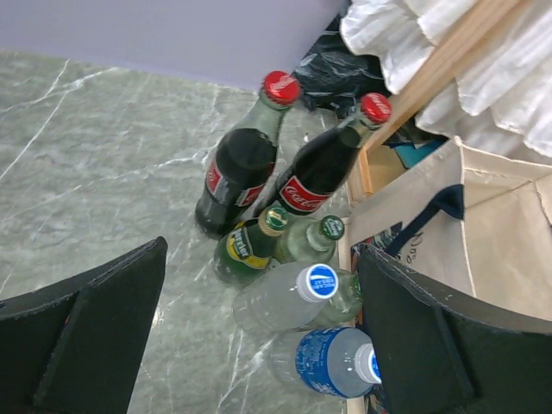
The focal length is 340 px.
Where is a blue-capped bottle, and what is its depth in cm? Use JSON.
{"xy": [282, 301], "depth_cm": 30.7}
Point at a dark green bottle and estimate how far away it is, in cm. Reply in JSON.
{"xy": [244, 252], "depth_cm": 35.8}
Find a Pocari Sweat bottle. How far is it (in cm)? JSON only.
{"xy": [332, 361], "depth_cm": 30.1}
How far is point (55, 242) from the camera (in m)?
0.41
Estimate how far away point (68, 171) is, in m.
0.45
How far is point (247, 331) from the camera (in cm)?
44.7
